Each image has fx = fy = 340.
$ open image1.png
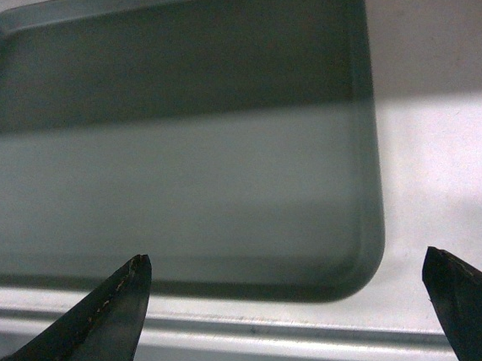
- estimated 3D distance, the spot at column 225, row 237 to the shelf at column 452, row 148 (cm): 13.8
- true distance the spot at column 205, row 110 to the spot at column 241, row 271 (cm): 11.6
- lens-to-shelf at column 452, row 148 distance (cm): 18.5
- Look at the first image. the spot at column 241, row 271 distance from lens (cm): 18.7
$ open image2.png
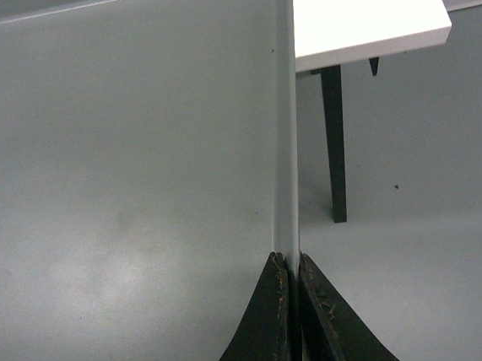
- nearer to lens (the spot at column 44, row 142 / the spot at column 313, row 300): spot at column 313, row 300
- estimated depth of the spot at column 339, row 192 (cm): 84.6
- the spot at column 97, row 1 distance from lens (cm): 20.0
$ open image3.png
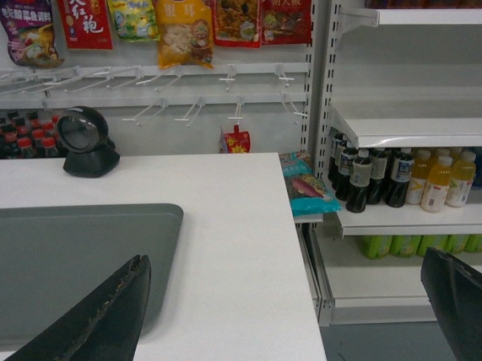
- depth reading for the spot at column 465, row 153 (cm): 102.6
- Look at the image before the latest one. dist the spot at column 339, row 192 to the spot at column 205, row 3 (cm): 73.2
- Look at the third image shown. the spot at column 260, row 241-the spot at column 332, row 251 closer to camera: spot at column 260, row 241
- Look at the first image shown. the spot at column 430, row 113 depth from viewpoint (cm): 19.7
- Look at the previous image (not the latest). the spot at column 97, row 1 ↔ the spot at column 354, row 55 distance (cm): 21.3
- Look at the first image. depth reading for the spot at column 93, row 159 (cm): 25.2
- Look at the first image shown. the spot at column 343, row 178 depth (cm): 19.3
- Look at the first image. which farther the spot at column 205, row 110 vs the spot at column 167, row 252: spot at column 205, row 110
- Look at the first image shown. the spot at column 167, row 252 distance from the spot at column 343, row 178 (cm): 11.3
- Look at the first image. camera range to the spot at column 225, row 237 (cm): 19.8
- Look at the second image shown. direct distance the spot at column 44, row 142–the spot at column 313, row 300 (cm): 13.5
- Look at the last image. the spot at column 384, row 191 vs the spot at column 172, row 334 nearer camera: spot at column 172, row 334
